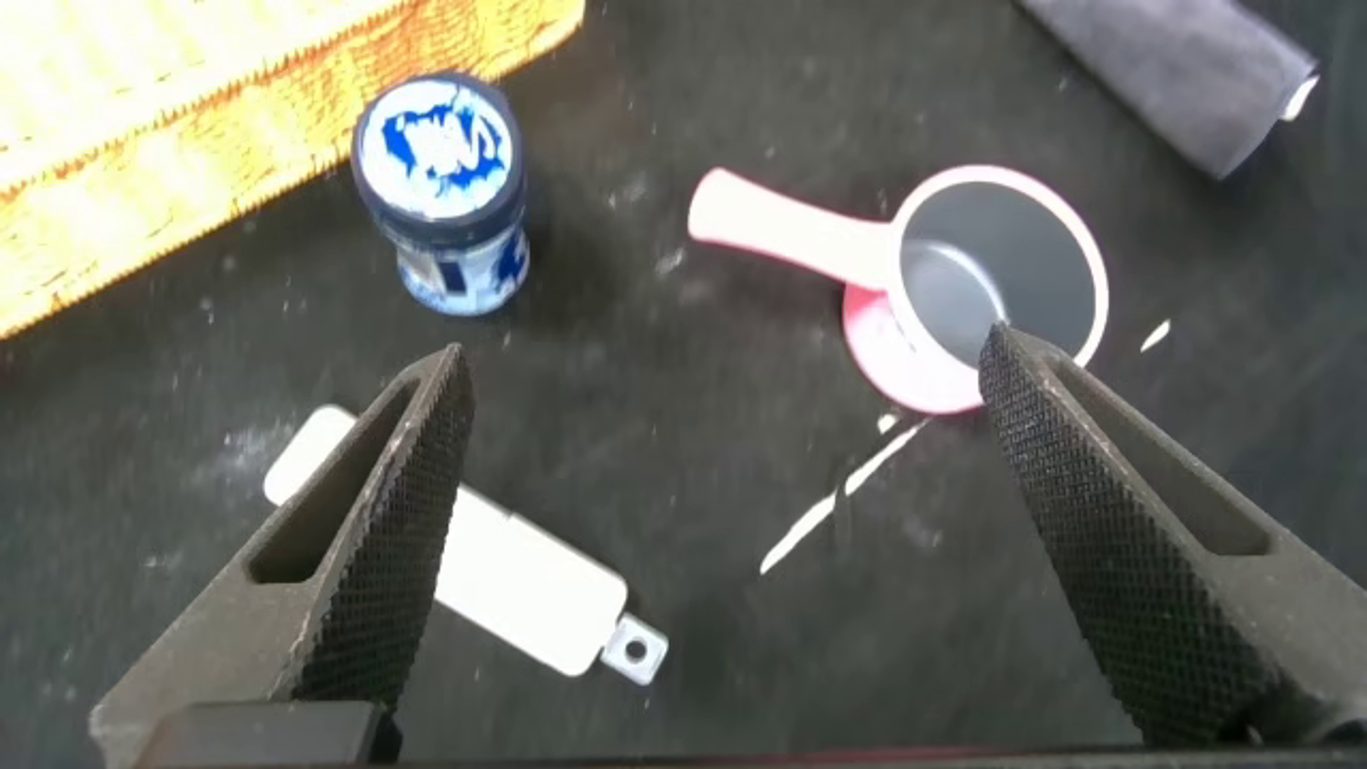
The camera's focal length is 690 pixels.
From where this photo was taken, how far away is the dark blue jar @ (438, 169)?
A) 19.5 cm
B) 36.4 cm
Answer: A) 19.5 cm
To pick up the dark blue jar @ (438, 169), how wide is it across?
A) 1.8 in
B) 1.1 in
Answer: A) 1.8 in
